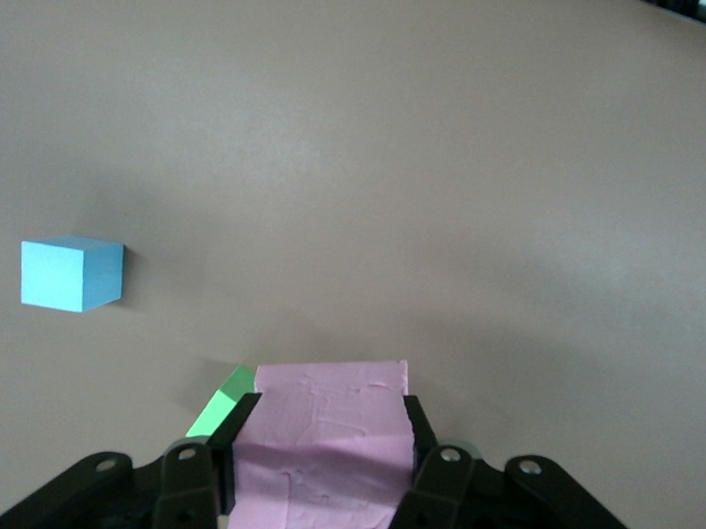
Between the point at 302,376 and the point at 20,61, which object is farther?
the point at 20,61

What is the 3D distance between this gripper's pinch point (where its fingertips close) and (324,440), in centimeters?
3.8

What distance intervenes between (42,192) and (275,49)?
0.28m

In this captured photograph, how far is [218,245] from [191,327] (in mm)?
95

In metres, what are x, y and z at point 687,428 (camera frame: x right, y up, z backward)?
(0.337, -0.162, -0.431)

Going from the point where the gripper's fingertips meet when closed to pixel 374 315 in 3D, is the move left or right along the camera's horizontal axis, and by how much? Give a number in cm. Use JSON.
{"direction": "right", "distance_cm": 2.9}

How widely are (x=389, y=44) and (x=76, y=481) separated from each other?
1.320ft

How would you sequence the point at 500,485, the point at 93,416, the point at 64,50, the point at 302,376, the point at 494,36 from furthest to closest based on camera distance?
the point at 93,416
the point at 64,50
the point at 494,36
the point at 302,376
the point at 500,485

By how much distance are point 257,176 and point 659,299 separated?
41.0cm

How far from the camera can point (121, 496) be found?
103mm

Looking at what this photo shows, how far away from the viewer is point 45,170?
43.4 cm

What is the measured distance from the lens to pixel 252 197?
1.393 ft

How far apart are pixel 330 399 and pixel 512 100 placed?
35.3 centimetres

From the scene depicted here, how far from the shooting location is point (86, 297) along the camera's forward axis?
1.301ft

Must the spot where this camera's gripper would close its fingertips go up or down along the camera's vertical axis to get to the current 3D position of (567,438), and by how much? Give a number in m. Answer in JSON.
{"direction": "down", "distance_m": 0.114}

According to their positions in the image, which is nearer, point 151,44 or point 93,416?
point 151,44

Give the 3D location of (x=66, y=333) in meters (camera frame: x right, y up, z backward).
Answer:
(-0.316, -0.070, -0.462)

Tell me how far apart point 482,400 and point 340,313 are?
173mm

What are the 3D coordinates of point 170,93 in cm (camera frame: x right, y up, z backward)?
(-18.1, 17.2, -41.3)

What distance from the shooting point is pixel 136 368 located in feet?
1.52

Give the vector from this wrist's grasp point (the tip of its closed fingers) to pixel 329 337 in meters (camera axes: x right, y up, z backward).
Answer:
(-0.018, -0.009, -0.278)

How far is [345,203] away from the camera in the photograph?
0.42m

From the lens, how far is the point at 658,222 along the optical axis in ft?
1.32

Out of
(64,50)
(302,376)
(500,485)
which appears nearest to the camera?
(500,485)

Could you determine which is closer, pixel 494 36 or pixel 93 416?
pixel 494 36

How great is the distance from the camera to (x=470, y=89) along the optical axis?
15.54 inches

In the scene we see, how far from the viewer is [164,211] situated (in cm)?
43.3
